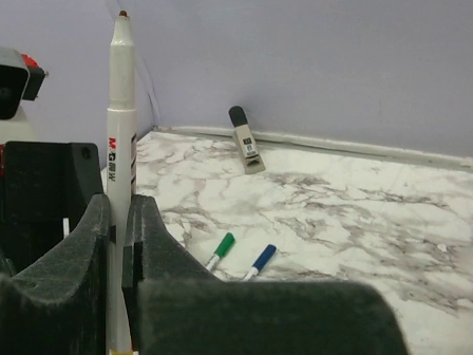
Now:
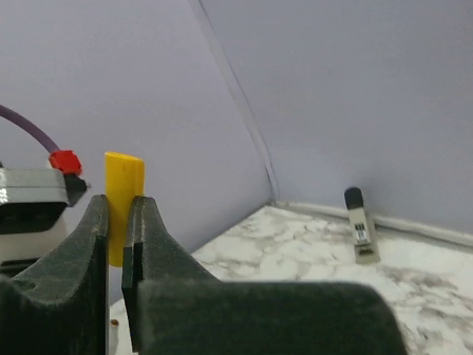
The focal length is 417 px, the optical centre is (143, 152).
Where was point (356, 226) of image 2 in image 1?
[244, 141]
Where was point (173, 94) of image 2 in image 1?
[54, 16]
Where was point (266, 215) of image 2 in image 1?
[153, 139]
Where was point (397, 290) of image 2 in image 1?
[284, 191]
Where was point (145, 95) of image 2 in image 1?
[24, 17]
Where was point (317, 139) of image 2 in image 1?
[202, 63]
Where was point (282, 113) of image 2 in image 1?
[167, 37]
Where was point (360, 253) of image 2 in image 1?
[249, 164]
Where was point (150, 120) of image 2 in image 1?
[31, 46]
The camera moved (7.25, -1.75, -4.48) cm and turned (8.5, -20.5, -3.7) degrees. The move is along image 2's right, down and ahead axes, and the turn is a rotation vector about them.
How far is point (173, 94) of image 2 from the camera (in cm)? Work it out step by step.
Match in image 1: (54, 16)
Lens distortion: small
With the camera's turn undone = (54, 16) rotated by (-8.5, 20.5, 3.7) degrees = (212, 83)
Disparity in x = 212 - 173 = 39 px
Pixels from centre = 212 - 143 = 69 px
Depth = (focal length * move right - pixels from centre * move ahead) / disparity = (417 * 7.25 - 69 * (-4.48)) / 39 = (3023.25 - (-309.12)) / 39 = 3332.37 / 39 = 85.4 cm
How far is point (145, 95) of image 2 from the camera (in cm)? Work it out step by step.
Match in image 1: (24, 17)
Lens distortion: small
With the camera's turn undone = (24, 17) rotated by (-8.5, 20.5, 3.7) degrees = (184, 84)
Disparity in x = 184 - 145 = 39 px
Pixels from centre = 184 - 143 = 41 px
Depth = (focal length * move right - pixels from centre * move ahead) / disparity = (417 * 7.25 - 41 * (-4.48)) / 39 = (3023.25 - (-183.68)) / 39 = 3206.93 / 39 = 82.2 cm
